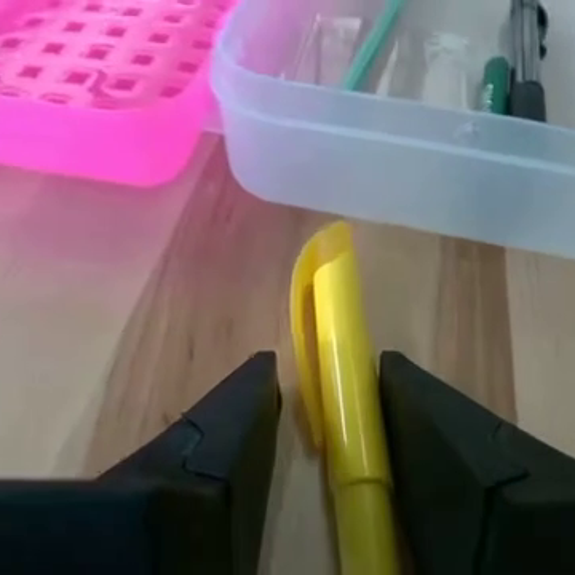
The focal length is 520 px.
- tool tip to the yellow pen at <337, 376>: 0.015m.
